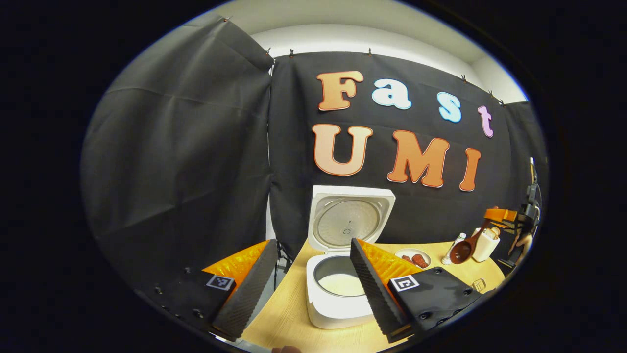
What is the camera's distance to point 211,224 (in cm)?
52.6

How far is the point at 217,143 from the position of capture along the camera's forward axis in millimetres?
531

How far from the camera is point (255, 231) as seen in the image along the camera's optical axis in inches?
34.80

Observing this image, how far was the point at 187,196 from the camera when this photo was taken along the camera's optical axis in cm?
40.5

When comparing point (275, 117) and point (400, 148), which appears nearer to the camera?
point (400, 148)

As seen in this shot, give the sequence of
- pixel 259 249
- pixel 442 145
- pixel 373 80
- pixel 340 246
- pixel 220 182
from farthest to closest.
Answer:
pixel 373 80
pixel 442 145
pixel 220 182
pixel 340 246
pixel 259 249

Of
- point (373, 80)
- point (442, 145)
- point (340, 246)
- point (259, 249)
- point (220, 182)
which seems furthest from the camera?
point (373, 80)

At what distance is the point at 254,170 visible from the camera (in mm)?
840

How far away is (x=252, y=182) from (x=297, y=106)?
0.591 m

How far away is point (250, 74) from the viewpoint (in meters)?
0.644

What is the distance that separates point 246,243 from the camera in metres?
0.776

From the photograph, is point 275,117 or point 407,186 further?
point 275,117

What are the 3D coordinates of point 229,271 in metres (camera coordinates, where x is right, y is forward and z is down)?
(-0.060, 0.082, 0.077)

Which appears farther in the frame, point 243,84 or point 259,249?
point 243,84

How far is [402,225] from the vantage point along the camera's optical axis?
31.20 inches

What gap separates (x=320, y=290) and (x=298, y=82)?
46.45 inches

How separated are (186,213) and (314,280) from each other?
0.475 m

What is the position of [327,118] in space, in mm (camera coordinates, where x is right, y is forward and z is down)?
(84, 836, -386)

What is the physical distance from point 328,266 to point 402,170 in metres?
0.655

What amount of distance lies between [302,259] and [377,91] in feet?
3.526

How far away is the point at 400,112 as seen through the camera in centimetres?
70.8

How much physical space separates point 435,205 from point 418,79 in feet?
2.956

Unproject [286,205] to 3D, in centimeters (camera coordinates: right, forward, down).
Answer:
(-17.4, 102.2, 21.1)
